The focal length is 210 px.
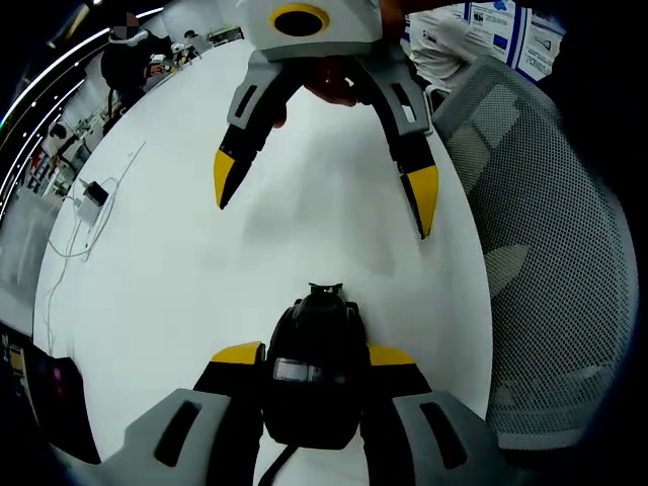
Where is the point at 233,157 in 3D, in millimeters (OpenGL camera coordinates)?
(-65, 68, -144)

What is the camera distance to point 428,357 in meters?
0.143

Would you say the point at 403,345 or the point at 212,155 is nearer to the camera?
the point at 403,345

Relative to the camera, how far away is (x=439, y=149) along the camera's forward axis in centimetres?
23.4

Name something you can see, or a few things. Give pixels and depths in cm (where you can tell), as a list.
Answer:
- case [315, 370]: 7.3 cm
- mesh chair [548, 233]

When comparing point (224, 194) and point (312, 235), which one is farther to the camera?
point (312, 235)

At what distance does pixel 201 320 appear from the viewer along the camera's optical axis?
0.170 meters

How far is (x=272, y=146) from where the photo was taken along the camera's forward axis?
0.256m

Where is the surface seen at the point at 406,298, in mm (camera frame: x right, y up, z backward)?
(74, -43, -165)

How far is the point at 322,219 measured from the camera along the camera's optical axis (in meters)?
0.202

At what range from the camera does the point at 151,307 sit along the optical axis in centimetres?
17.7

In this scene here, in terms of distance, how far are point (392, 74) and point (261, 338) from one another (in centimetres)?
21.5

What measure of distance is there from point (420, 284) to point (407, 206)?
0.263 feet

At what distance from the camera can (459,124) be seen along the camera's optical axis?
0.718 ft

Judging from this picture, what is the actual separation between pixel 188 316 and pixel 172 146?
0.326 meters

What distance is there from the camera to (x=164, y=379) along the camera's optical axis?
14.3cm

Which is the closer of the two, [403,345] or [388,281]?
[403,345]

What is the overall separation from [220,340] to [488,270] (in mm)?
269
